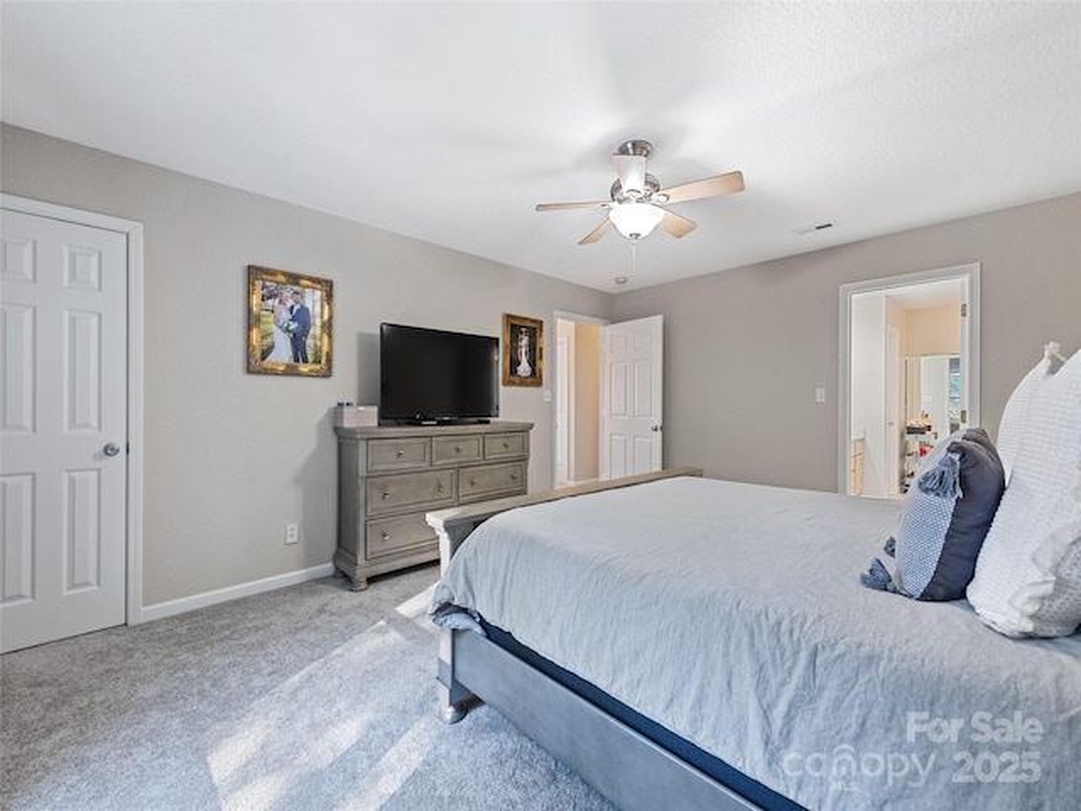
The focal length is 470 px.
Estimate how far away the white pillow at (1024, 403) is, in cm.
123.0
